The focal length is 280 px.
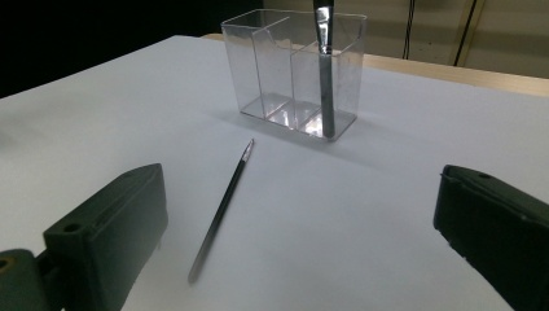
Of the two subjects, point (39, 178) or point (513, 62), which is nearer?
point (39, 178)

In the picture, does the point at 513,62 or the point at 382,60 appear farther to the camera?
the point at 513,62

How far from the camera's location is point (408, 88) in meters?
0.34

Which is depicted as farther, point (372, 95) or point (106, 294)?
point (372, 95)

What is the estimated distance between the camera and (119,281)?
0.07 m

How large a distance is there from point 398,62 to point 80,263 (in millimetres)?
491

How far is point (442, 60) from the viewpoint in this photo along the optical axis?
129.9cm

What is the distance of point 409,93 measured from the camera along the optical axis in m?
0.33

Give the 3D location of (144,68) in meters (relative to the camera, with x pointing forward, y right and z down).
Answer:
(0.491, -0.227, -0.152)

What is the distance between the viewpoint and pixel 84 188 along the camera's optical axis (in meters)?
0.26

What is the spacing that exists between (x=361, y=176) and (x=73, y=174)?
0.27 metres

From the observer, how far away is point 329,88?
0.24 metres

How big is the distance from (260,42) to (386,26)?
1325mm

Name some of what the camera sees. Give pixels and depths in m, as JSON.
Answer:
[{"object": "loose brush", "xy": [220, 209], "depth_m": 0.216}]

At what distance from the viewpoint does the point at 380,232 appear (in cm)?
18.9

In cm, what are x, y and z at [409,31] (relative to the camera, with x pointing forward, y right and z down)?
(128.7, 62.6, -56.6)

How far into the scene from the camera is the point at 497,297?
0.15 meters

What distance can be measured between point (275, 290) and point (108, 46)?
2.908 ft
